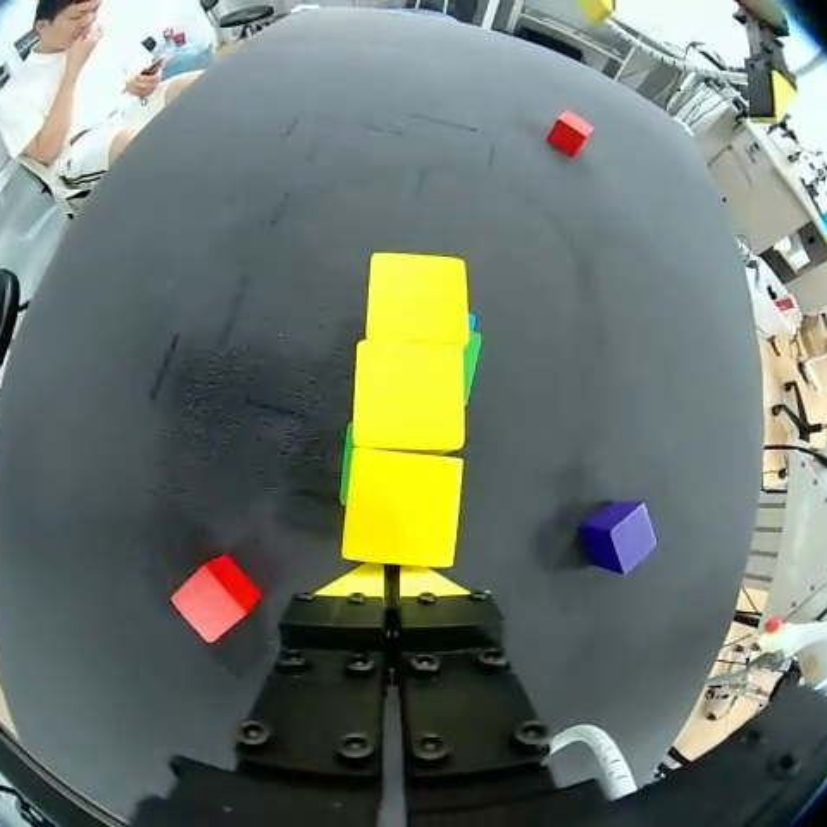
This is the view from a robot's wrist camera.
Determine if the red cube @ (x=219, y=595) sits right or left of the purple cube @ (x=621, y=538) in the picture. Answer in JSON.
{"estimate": "left"}
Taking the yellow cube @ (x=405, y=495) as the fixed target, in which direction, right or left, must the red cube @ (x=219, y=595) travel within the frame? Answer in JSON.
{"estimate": "right"}
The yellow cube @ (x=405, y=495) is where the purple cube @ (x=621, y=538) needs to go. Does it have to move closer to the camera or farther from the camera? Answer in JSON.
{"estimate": "closer"}
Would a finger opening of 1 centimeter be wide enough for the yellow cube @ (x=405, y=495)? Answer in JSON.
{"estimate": false}
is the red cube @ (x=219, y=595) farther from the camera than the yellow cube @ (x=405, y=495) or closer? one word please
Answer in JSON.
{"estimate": "farther"}
